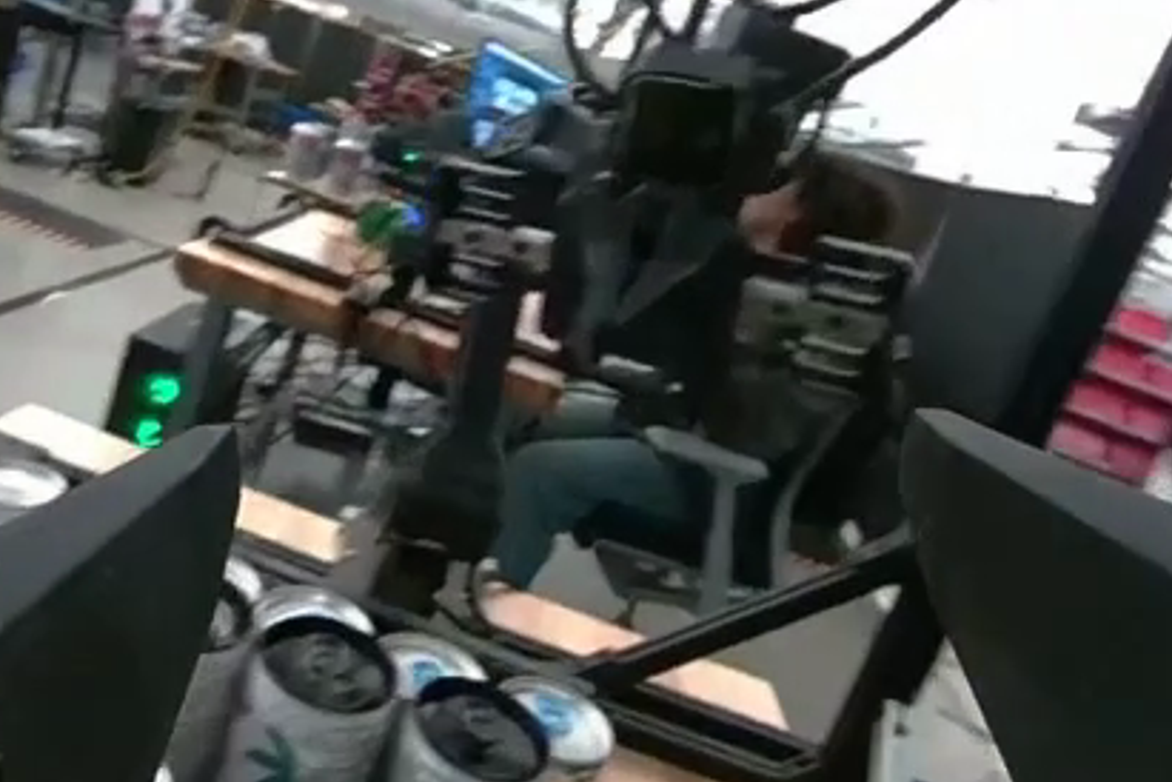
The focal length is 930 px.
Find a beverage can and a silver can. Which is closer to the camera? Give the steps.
Beverage can: at (423, 654), depth ≈ 41.2 cm
Silver can: at (303, 743), depth ≈ 32.3 cm
Comparison: 32.3 < 41.2
Answer: silver can
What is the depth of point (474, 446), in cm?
69.2
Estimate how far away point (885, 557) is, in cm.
68.6
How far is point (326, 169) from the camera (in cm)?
226.7
